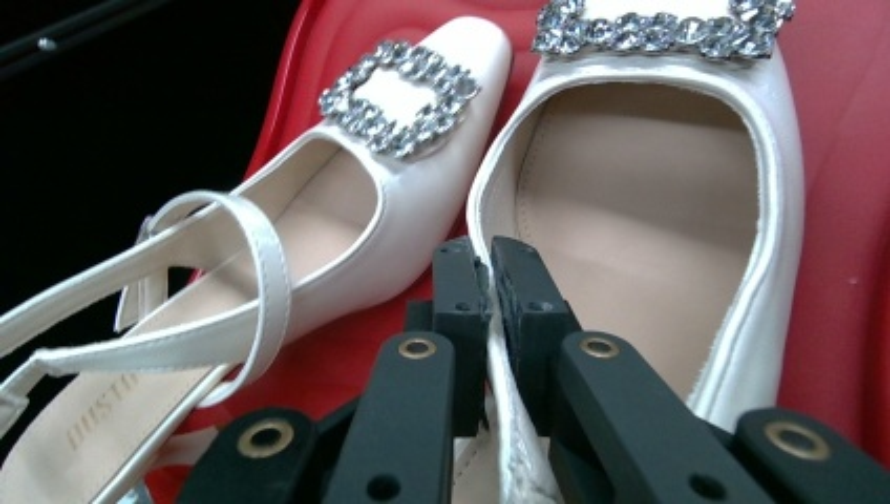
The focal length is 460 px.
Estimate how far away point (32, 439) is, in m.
0.155
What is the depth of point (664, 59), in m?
0.109
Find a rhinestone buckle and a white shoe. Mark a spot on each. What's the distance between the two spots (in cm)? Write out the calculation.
Rhinestone buckle: pixel (397, 141), depth: about 14.6 cm
White shoe: pixel (345, 213), depth: about 18.6 cm
Offset across the image: about 3.2 cm
Depth offset = 18.6 - 14.6 = 4.0 cm
Total distance = sqrt(offset across the image^2 + depth offset^2) = sqrt(3.2^2 + 4.0^2) = 5.1 cm
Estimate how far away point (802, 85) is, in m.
0.133
